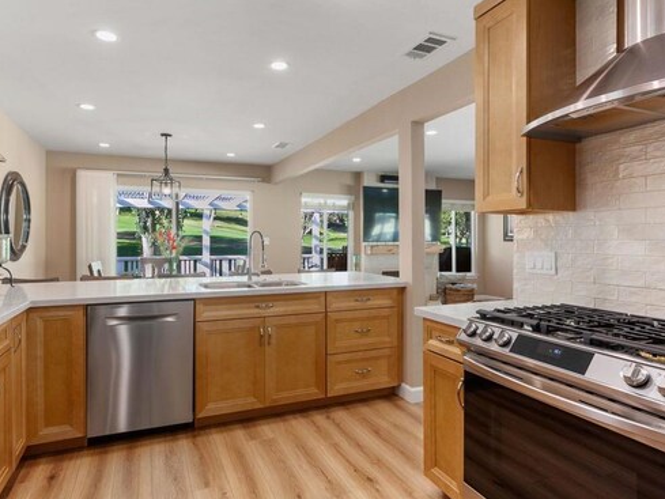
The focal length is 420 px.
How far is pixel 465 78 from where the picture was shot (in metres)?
2.87

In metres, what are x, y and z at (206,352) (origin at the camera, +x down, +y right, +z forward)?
(0.68, -0.84, 2.73)

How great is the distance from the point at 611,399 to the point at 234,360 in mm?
2178

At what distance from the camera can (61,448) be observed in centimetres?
241

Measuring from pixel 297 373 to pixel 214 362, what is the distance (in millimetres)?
612

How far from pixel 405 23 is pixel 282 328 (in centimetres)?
208

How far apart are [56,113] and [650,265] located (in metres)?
4.80

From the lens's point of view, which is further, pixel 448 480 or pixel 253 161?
pixel 253 161

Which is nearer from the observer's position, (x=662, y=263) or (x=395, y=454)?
(x=662, y=263)

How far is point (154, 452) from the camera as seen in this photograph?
2436mm

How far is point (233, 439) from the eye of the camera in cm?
262

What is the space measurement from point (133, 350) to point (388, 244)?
5.88 m

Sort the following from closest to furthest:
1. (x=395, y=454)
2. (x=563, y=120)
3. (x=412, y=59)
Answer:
(x=563, y=120)
(x=395, y=454)
(x=412, y=59)

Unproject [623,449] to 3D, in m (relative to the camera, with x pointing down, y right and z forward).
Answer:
(0.54, 0.78, 1.20)

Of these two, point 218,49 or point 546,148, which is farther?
point 218,49

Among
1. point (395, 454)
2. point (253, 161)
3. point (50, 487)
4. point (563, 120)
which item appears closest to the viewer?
point (563, 120)

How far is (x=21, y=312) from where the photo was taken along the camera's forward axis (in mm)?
2099

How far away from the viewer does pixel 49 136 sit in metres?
4.92

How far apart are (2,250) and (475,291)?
7.39m

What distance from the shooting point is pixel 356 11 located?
228 centimetres

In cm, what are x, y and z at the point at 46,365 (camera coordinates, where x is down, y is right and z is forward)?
(67, -166, 234)

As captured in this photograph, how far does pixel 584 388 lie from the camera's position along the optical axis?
1.28 m

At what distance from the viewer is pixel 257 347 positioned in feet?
9.47
